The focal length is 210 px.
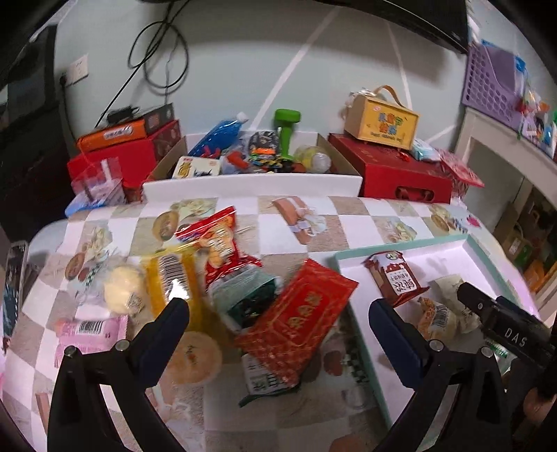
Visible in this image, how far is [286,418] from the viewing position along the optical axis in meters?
0.133

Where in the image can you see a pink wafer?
[91, 330]

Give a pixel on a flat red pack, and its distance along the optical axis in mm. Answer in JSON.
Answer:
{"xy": [296, 316], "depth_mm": 172}

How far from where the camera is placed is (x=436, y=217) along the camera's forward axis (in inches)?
13.92

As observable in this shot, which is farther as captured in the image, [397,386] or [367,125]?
[367,125]

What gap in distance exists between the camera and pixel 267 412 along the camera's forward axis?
0.448 feet

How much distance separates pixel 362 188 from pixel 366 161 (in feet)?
0.207

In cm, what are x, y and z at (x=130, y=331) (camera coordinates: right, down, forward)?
(-15.7, 9.9, 17.4)

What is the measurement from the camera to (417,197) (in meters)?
0.468

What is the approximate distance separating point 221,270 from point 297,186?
213mm

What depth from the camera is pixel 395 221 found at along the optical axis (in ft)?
1.085

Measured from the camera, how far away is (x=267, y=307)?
0.184 meters

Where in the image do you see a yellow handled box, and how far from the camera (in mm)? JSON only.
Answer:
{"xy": [381, 120], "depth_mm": 483}

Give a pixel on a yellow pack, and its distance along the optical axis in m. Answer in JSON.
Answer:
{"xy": [171, 278], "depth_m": 0.169}

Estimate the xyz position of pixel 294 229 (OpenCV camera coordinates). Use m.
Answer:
(0.024, -0.014, 0.296)

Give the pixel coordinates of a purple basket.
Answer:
[487,80]

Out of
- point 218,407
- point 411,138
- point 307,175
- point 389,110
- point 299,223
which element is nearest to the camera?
point 218,407

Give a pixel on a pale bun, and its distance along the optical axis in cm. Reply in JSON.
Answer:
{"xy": [122, 289], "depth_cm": 17.1}

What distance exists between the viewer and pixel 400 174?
43.4cm

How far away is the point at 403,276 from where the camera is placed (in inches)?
8.58

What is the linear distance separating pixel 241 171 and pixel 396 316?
1.502ft

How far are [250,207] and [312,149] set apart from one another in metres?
0.242

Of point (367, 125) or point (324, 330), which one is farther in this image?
point (367, 125)
